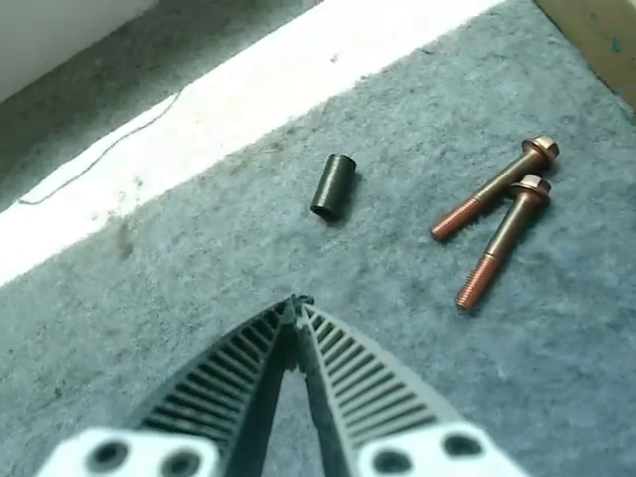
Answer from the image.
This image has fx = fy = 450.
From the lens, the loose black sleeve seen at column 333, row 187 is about 25.2 cm away.
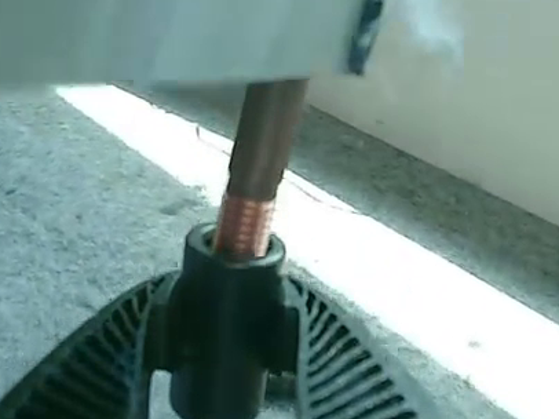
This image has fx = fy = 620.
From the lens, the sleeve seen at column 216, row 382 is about 11.9 cm away.
